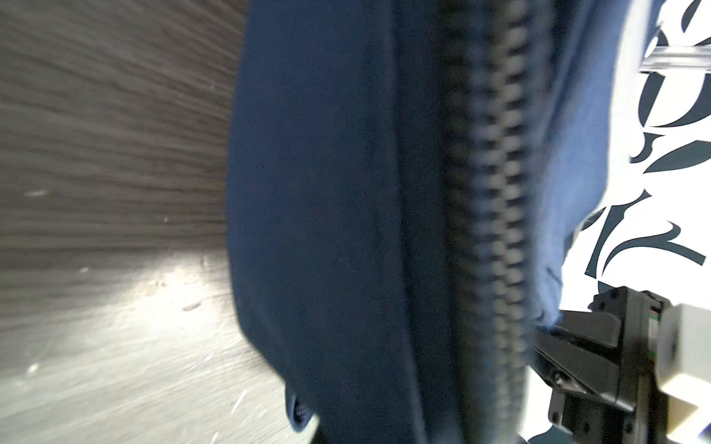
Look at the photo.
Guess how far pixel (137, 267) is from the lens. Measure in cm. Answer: 9 centimetres
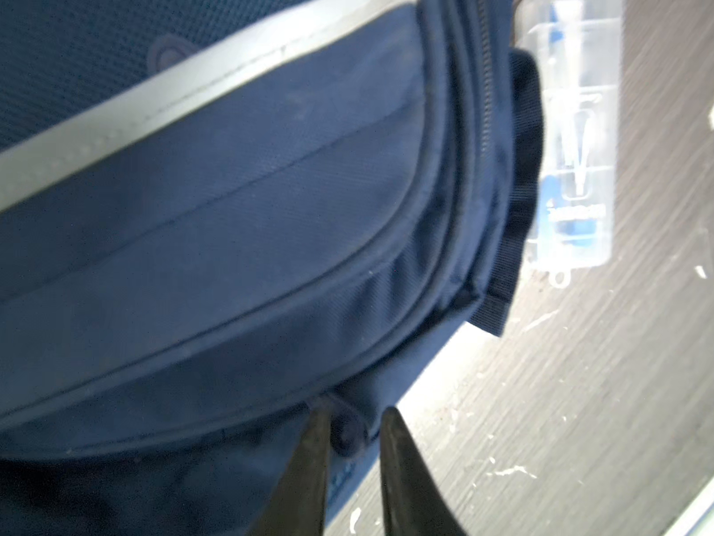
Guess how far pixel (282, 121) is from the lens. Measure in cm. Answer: 8 centimetres
